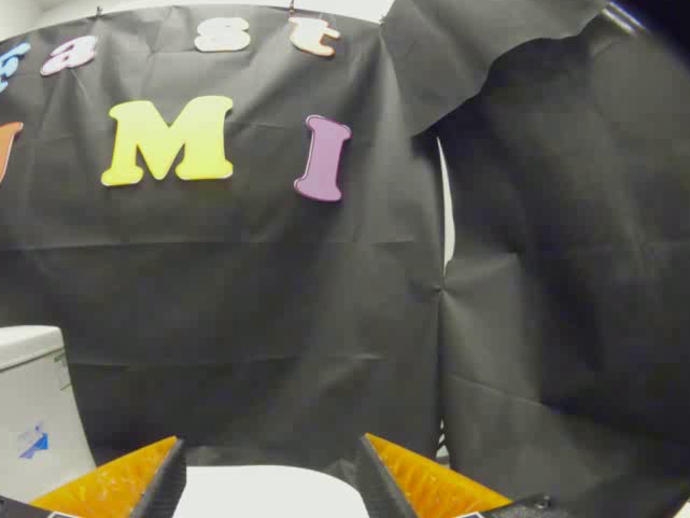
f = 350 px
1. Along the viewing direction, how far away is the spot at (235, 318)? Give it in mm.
980
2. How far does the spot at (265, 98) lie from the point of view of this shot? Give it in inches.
39.8
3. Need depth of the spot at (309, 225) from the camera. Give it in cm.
106.8
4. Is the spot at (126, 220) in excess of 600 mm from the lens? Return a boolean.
True
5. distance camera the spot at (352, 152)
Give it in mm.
1126
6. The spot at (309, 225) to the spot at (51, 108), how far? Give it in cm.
103.4
